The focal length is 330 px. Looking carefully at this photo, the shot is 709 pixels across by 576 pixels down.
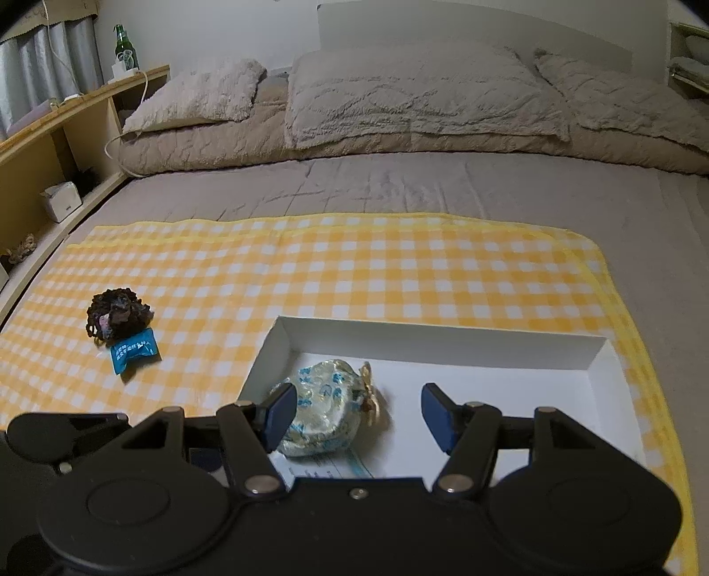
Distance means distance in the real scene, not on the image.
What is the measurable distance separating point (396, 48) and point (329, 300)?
31.42 inches

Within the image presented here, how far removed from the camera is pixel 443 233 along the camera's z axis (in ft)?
1.444

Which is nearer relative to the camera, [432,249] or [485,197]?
[432,249]

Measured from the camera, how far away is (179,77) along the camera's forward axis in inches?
26.15

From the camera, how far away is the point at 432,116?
64.7cm

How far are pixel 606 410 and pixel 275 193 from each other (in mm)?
606

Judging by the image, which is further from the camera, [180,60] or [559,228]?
[180,60]

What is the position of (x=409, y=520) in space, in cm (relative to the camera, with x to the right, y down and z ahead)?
(0.8, 3.6, 4.7)

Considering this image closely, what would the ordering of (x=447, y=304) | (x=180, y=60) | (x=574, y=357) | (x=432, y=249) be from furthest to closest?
1. (x=180, y=60)
2. (x=432, y=249)
3. (x=447, y=304)
4. (x=574, y=357)

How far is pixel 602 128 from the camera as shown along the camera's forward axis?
601 mm

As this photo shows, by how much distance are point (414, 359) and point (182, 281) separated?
1.115 feet

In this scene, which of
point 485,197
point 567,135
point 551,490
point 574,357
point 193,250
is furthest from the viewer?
point 567,135

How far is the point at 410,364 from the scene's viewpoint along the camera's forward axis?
0.299 metres

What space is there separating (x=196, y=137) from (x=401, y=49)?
600mm

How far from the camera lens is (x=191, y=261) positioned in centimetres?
45.1

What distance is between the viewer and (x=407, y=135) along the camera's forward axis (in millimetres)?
665

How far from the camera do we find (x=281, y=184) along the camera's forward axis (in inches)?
24.09

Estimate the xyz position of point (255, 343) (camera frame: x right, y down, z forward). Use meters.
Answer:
(-0.115, 0.038, 0.338)

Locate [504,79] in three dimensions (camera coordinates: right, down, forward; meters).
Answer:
(0.356, -0.574, 0.629)

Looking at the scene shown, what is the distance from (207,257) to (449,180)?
444 millimetres

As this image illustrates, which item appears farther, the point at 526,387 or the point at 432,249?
the point at 432,249

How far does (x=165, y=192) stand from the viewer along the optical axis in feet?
2.096

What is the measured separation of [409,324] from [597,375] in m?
0.193
